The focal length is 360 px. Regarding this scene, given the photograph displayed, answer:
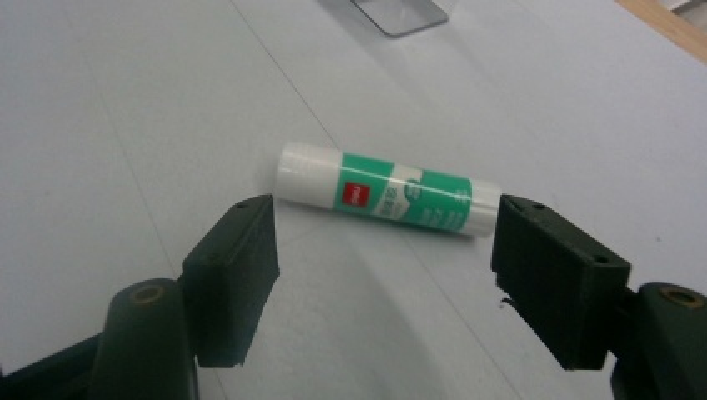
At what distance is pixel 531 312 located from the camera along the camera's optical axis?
0.279ft

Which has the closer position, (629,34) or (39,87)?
(39,87)

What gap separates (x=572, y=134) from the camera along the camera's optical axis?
21.8cm

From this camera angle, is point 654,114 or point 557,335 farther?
point 654,114

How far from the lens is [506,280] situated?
9.5 centimetres

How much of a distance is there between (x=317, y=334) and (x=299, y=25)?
187 millimetres

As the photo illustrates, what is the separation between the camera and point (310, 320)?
143 mm

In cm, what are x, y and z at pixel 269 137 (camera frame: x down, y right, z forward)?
(-3.2, -4.2, 18.2)

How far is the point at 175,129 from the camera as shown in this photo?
176 mm

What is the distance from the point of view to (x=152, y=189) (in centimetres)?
15.9

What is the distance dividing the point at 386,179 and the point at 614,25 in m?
0.274

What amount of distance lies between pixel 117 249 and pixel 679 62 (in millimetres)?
389

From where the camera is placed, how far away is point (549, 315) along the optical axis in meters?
0.079

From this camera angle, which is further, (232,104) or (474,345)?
(232,104)

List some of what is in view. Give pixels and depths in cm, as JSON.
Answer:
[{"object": "glue stick", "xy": [387, 192], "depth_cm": 15.1}]

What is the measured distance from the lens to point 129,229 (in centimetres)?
14.9

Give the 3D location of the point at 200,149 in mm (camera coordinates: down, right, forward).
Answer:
(-25, -72, 173)

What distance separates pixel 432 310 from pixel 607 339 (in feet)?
0.279
